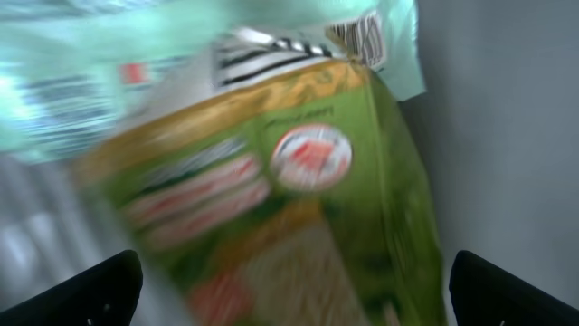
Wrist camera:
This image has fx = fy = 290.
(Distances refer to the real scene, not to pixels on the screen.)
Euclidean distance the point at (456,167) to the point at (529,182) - 1.2 in
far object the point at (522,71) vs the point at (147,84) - the point at (522,71)
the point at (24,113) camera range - 3.1 in
